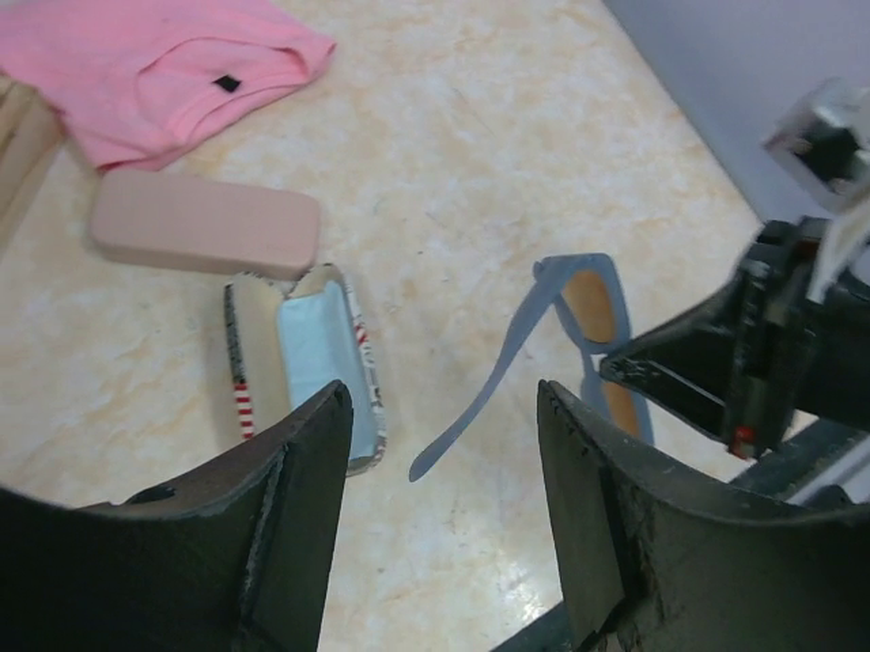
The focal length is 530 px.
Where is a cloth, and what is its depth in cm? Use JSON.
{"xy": [143, 78], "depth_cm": 44.1}
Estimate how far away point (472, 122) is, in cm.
55.0
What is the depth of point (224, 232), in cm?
40.6
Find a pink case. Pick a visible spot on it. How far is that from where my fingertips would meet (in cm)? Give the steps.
Where the fingertips would meet: at (445, 395), depth ≈ 14.9 cm
Pink case: at (155, 218), depth ≈ 39.5 cm
Forward = object depth - fingertip depth = 39.5 - 14.9 = 24.6 cm
Right of the fingertips ≈ -21.6 cm
Down from the fingertips ≈ -10.1 cm
Straight-line distance = √(forward² + right² + down²) = √(24.6² + (-21.6)² + (-10.1)²) = 34.3 cm
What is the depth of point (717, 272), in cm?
56.2
